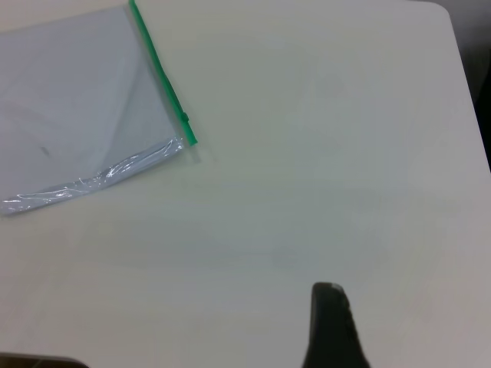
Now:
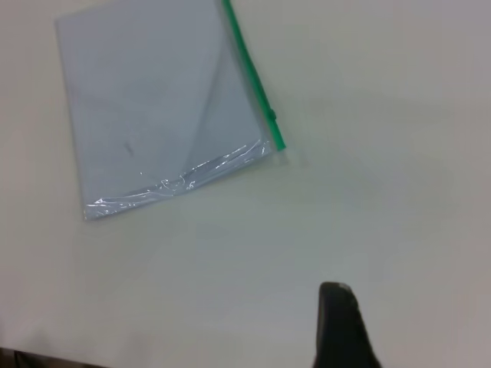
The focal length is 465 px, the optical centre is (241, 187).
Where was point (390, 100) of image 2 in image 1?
[288, 104]
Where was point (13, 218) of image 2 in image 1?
out of view
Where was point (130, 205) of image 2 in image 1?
[46, 201]
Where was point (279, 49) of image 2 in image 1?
[190, 64]
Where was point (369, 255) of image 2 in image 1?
[275, 232]
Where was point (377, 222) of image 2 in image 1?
[281, 203]
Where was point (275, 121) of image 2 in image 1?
[187, 122]
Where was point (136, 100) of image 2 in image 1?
[53, 107]
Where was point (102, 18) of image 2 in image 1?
[20, 37]
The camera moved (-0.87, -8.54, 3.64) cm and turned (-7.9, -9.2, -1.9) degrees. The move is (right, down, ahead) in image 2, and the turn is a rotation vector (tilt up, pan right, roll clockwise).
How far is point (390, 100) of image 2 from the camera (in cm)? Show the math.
Match in image 1: (288, 104)
Lens distortion: small
With the camera's turn undone = (288, 104) rotated by (7.9, 9.2, 1.9) degrees = (373, 35)
Shift in y = 35 - 100 = -65 px
Pixels from centre = 35 - 187 = -152 px
Depth = (focal length · move down - pixels from centre · move ahead) / shift = (465 · (-8.54) - (-152) · 3.64) / (-65) = (-3971.1 - (-553.28)) / (-65) = -3417.82 / (-65) = 52.6 cm
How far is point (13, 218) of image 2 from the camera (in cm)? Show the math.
Match in image 1: out of view, so can't triangulate
Estimated depth ≈ 53.4 cm
